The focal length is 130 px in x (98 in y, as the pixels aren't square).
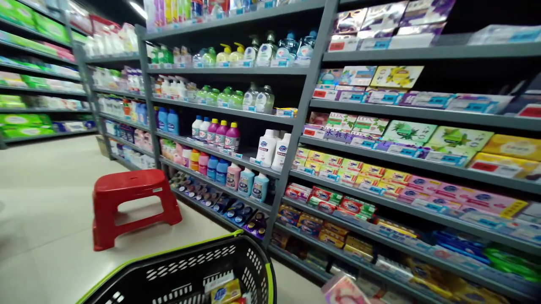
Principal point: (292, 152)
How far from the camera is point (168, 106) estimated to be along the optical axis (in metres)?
1.05

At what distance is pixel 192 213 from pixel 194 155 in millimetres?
642

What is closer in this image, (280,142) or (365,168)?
(365,168)

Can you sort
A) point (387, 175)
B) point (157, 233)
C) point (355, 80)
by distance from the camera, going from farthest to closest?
point (157, 233) > point (387, 175) > point (355, 80)

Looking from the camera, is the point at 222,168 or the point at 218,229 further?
the point at 218,229

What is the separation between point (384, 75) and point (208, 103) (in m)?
0.77

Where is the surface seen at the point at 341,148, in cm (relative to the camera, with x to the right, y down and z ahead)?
(17.9, -1.9, 48.4)

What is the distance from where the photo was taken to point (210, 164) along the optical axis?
0.85 metres

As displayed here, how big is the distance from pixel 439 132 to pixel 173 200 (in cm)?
151.9

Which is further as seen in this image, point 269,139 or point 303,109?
point 269,139

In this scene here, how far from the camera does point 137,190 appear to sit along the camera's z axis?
79.2 cm

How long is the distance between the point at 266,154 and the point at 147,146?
1.32 m

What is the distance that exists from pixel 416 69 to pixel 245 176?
2.799 ft

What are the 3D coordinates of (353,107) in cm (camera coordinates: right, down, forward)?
(19.9, -19.1, 42.7)

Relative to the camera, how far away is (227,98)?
0.66m

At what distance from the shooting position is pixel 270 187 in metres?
0.85

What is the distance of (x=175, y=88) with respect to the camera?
817 millimetres

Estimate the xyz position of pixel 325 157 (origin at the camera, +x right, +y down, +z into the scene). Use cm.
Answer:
(13.3, 3.0, 52.4)

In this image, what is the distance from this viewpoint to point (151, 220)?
90.2 centimetres

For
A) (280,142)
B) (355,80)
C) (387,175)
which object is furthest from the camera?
(280,142)

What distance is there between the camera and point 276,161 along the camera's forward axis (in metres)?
0.63

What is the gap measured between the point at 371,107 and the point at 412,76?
0.12 metres

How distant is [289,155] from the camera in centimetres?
55.1
